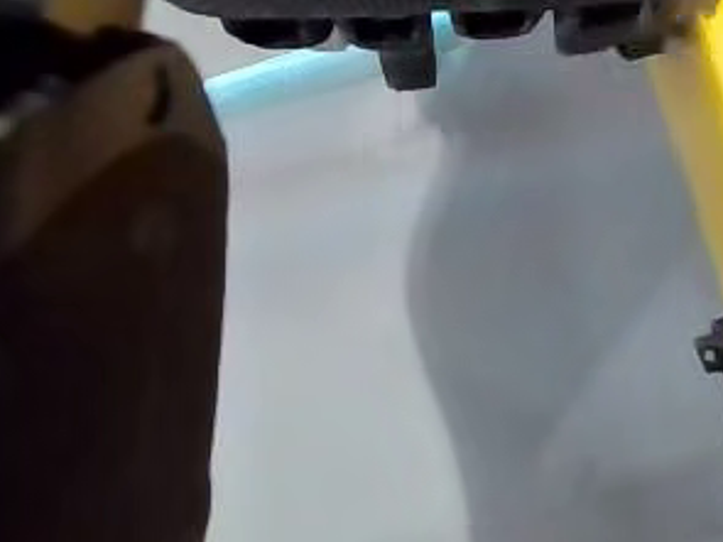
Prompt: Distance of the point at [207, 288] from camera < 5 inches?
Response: yep

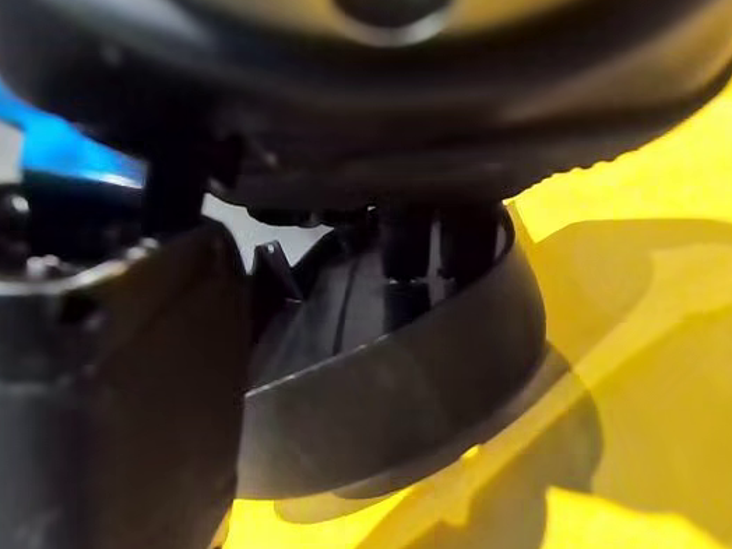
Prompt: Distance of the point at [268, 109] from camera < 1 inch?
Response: nope

